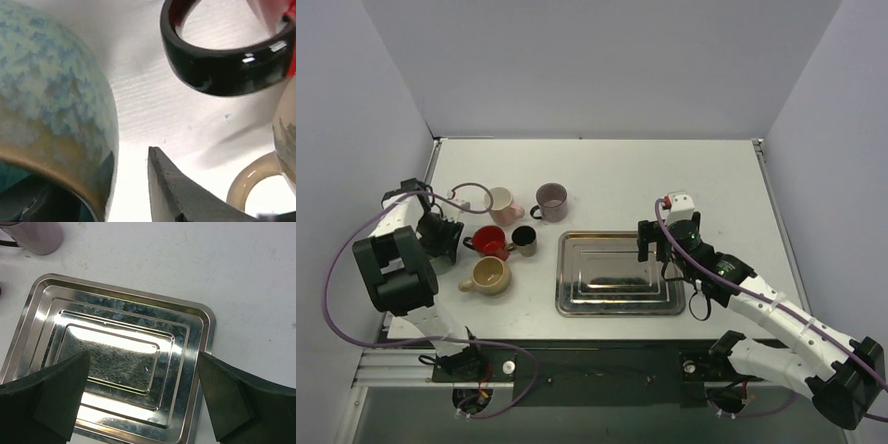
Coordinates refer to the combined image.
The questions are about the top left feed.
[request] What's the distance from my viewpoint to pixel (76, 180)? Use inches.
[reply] 3.8
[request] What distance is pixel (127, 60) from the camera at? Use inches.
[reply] 6.7
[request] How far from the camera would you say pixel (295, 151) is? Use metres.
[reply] 0.160
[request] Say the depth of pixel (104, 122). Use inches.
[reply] 4.9
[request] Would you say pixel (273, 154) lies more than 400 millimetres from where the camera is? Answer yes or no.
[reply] no
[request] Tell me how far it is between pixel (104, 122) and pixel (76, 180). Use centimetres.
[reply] 3.1
